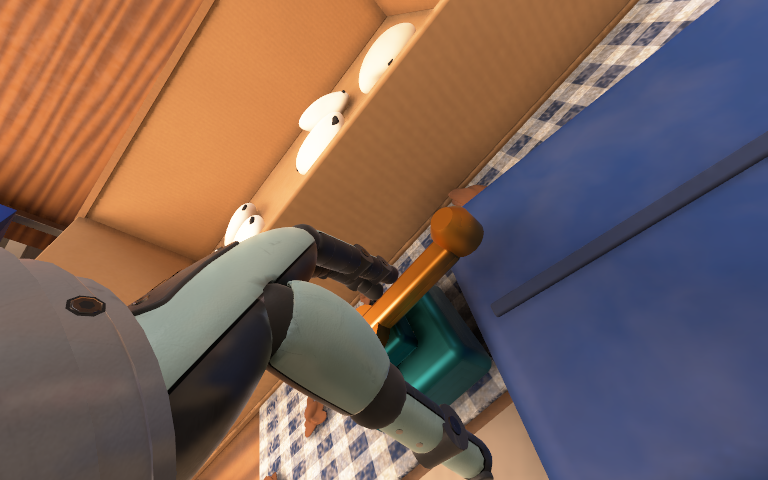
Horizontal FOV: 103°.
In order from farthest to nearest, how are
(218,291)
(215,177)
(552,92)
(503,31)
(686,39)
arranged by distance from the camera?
(215,177) → (552,92) → (503,31) → (686,39) → (218,291)

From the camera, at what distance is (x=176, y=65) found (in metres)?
0.736

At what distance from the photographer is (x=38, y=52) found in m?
1.346

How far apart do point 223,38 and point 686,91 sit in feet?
2.916

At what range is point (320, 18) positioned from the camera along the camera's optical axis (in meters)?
0.778

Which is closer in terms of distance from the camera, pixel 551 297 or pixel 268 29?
pixel 551 297

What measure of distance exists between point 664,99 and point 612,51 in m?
0.118

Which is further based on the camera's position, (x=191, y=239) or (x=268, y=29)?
(x=191, y=239)

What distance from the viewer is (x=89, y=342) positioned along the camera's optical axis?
1.48 inches

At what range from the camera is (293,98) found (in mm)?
853

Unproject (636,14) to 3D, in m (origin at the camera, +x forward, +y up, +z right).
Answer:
(0.267, 0.197, 0.220)

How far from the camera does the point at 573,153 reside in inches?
8.31

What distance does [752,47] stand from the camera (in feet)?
0.540

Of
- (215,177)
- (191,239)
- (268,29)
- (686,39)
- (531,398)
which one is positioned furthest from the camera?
(191,239)

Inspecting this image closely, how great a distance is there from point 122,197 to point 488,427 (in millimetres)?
1049

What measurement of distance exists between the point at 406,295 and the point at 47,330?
0.579 ft

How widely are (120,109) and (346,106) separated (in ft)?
5.072

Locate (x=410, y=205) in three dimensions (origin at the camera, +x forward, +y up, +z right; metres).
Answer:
(0.308, 0.035, 0.027)

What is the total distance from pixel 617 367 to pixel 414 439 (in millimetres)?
114

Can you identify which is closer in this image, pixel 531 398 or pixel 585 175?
pixel 531 398

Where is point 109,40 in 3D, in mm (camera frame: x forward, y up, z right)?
(1398, 911, -1254)

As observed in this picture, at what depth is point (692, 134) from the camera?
16.6cm

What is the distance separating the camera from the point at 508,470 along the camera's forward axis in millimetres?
178
